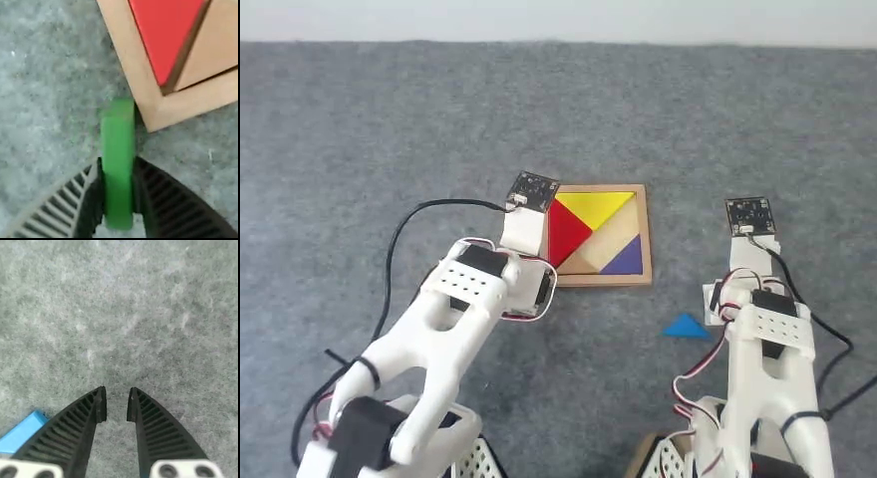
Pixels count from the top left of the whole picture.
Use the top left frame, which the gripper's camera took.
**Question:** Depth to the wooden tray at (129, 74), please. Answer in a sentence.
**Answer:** Its depth is about 13.2 cm.

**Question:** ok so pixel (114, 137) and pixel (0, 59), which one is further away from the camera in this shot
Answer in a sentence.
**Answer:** Pixel (0, 59), it's more distant.

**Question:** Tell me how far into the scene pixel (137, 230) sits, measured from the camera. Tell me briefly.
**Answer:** 15.1 cm, roughly.

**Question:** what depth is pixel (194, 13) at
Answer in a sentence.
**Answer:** I'd say 12.3 cm.

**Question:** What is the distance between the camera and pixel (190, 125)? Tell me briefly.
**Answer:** About 13.8 cm from the camera.

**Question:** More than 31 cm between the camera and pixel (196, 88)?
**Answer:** no

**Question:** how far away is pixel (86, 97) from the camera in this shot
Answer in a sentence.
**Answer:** Pixel (86, 97) sits about 13.8 cm away.

